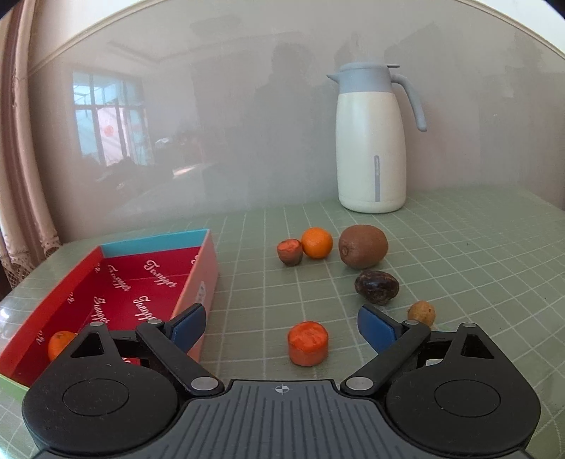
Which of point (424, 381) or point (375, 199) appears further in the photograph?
point (375, 199)

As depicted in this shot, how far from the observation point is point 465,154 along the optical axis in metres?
0.508

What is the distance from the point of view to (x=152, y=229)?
19.70 inches

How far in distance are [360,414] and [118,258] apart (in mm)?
352

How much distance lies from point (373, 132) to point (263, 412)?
427 millimetres

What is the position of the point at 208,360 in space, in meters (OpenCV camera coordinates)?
(-0.061, 0.096, 0.196)

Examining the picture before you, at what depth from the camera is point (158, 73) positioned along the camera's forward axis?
430 mm

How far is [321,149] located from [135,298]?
43.3cm

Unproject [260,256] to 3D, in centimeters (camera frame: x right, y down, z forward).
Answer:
(-2.9, 1.7, 35.1)

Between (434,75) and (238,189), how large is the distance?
52.7cm

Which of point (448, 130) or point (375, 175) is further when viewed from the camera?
point (448, 130)

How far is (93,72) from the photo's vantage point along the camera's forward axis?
0.405 m

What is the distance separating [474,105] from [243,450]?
747mm

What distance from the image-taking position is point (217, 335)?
22.3cm

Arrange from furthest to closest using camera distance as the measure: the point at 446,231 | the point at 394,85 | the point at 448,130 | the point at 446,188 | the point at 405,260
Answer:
1. the point at 446,188
2. the point at 448,130
3. the point at 394,85
4. the point at 446,231
5. the point at 405,260

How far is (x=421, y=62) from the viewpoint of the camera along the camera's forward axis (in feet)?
1.393

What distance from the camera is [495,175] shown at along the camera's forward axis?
1.726 feet

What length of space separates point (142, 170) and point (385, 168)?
0.495 m

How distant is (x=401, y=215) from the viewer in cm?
42.1

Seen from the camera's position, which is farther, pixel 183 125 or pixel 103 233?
pixel 103 233

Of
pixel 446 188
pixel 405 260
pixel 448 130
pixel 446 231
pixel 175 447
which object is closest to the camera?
pixel 175 447

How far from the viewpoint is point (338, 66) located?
0.440 metres

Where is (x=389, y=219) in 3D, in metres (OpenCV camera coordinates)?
(0.178, -0.040, 0.410)
